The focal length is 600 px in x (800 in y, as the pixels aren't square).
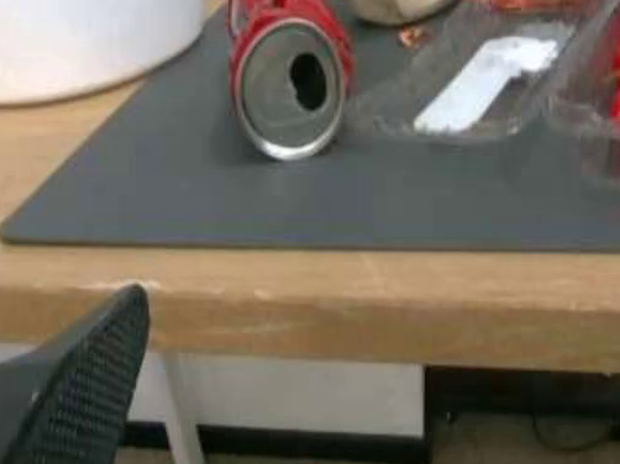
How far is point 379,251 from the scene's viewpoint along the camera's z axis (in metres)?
0.237

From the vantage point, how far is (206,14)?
1.812 feet

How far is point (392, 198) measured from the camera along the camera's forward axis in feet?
0.867

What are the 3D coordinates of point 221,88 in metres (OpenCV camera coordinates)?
(-0.057, -0.070, 0.395)

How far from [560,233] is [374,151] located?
0.331 feet

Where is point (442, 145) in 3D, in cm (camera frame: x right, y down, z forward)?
(6.5, -3.2, 29.3)

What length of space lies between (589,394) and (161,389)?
2.692 feet

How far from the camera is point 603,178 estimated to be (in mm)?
240

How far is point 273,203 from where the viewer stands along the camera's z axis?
0.900ft

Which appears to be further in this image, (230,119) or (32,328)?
(230,119)

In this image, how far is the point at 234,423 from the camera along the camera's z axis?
1.227 meters

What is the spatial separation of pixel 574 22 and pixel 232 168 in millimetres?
240

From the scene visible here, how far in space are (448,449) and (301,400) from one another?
0.297 m

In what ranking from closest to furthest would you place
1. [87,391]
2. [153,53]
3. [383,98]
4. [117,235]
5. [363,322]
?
[87,391] → [363,322] → [117,235] → [383,98] → [153,53]

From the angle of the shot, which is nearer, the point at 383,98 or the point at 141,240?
the point at 141,240

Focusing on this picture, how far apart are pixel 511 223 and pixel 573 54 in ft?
0.303

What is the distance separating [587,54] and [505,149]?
53 mm

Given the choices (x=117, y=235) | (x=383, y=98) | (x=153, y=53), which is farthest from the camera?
(x=153, y=53)

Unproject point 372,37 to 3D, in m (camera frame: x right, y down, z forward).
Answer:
(0.046, -0.107, 0.439)

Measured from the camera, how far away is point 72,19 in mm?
388

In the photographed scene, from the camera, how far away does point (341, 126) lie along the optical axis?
12.81 inches

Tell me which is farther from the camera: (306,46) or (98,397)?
(306,46)

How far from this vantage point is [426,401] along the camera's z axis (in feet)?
3.779
